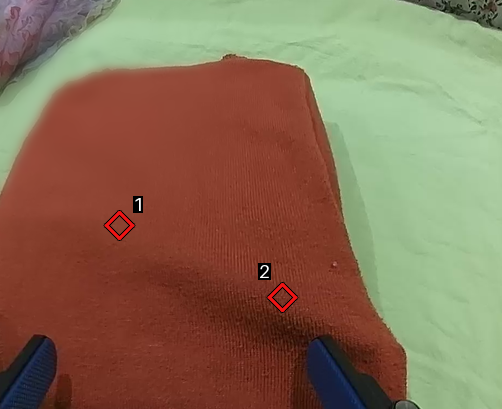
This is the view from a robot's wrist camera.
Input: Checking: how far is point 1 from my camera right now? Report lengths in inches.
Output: About 6.3 in.
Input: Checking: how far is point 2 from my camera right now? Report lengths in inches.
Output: About 5.2 in.
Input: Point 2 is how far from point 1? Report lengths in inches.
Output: About 3.5 in.
